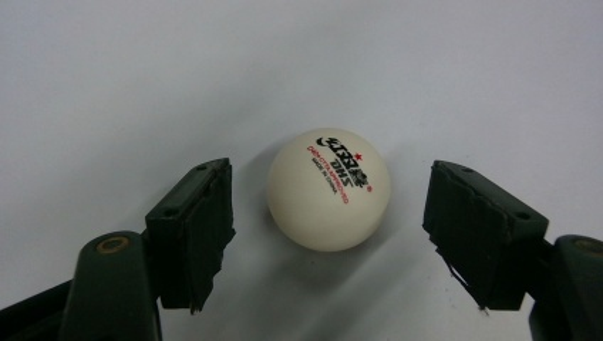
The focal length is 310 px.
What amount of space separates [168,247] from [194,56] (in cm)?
9.3

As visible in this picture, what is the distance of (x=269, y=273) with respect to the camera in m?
0.113

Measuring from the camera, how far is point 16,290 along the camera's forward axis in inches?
4.21

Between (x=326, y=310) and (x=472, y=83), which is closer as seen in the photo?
(x=326, y=310)

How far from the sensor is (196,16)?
0.134m

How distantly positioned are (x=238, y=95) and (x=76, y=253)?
84mm

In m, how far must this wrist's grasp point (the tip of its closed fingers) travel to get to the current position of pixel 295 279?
0.036

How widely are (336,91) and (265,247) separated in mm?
70

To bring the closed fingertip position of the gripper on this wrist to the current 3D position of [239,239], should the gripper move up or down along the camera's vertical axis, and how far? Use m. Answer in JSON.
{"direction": "down", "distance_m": 0.019}

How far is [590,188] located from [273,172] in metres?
0.132

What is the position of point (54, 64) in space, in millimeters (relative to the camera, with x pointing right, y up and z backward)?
(-101, 43, -126)

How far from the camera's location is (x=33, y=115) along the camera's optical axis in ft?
0.395

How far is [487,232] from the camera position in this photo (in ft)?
0.228

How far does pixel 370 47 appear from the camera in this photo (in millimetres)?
135

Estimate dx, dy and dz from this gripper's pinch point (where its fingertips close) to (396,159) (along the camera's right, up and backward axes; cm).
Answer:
(2.8, 1.1, -1.2)

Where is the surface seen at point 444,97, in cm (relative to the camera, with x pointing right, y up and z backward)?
(6.2, 3.1, -13.1)

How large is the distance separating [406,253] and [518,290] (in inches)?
1.93

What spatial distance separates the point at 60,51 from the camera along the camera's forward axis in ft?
0.416

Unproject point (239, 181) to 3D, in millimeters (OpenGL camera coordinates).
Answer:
(-23, -4, -119)

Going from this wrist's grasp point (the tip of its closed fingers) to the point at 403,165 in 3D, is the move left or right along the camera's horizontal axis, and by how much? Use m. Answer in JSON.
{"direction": "right", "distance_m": 0.031}

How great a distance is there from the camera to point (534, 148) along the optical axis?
0.128 metres

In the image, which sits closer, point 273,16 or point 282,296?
point 282,296

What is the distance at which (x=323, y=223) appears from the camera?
0.085 meters

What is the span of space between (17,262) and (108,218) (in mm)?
33
